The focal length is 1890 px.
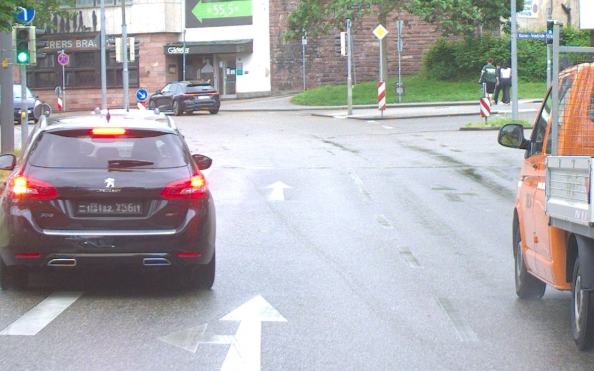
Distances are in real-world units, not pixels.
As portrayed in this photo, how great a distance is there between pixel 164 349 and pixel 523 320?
317 cm

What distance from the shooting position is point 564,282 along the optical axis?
1389 centimetres

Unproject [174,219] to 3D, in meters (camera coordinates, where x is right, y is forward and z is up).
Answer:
(-0.94, 14.60, -0.26)

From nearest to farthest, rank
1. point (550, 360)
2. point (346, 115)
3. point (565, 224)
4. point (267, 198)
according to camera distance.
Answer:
1. point (550, 360)
2. point (565, 224)
3. point (267, 198)
4. point (346, 115)

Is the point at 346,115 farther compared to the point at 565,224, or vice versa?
the point at 346,115

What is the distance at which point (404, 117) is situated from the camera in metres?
66.8

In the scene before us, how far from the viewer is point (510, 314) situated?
14.6m

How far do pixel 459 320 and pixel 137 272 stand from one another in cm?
250

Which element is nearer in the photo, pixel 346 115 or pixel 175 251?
pixel 175 251

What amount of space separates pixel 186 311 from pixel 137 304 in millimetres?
592

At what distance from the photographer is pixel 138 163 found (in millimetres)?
14703

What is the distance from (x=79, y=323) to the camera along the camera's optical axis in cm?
1360

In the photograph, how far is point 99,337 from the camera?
13059 mm

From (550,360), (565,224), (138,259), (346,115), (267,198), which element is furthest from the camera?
(346,115)

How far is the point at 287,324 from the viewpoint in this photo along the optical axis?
44.7 feet

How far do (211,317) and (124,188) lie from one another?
1236 millimetres

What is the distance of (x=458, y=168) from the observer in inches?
1556

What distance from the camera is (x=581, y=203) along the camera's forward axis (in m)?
12.6

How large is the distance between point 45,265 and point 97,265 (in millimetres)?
398

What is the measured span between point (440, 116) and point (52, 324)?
53193mm

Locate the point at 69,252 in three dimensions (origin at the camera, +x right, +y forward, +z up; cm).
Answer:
(-173, 1443, -51)

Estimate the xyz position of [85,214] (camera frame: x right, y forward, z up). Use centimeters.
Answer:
(-160, 1437, -21)

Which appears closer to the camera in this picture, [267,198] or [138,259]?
[138,259]
